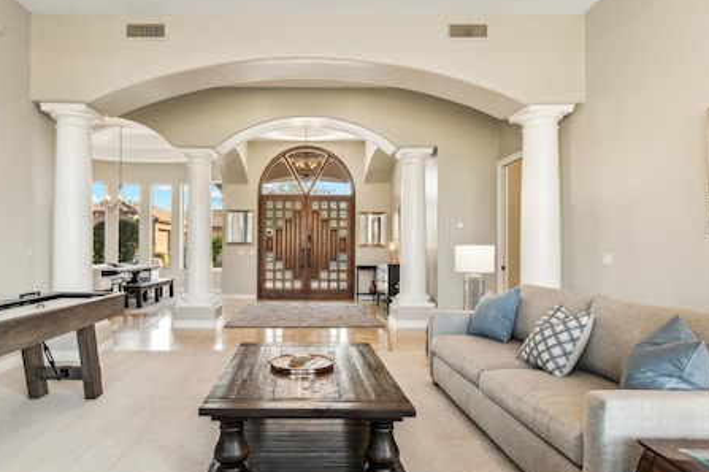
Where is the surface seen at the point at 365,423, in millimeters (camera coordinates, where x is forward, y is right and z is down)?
(3294, 58, 1146)

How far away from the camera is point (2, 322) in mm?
2727

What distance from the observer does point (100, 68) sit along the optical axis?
518 cm

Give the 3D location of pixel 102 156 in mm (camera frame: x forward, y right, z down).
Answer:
(12392, -6115, -1940)

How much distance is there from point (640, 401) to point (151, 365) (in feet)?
14.0

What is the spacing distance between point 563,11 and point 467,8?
1008mm

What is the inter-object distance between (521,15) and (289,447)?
15.6 ft

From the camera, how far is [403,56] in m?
5.42

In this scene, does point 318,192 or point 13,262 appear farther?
point 318,192

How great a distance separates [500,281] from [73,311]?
5886mm

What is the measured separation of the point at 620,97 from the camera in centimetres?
499

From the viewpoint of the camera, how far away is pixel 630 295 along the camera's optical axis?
4.84 meters

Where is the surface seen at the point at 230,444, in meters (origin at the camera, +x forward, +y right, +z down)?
(2.46, -0.58, 0.97)

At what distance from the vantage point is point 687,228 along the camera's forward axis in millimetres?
4162

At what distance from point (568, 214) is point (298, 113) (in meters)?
3.88

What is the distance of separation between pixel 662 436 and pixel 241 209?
10.4 meters

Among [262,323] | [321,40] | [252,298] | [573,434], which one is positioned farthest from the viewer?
[252,298]

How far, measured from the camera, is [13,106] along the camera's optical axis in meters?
4.85

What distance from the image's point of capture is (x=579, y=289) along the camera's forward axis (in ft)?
18.5

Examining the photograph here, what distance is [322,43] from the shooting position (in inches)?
210

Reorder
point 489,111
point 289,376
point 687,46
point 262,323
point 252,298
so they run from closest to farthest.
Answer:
point 289,376 → point 687,46 → point 489,111 → point 262,323 → point 252,298

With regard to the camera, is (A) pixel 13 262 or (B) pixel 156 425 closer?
(B) pixel 156 425
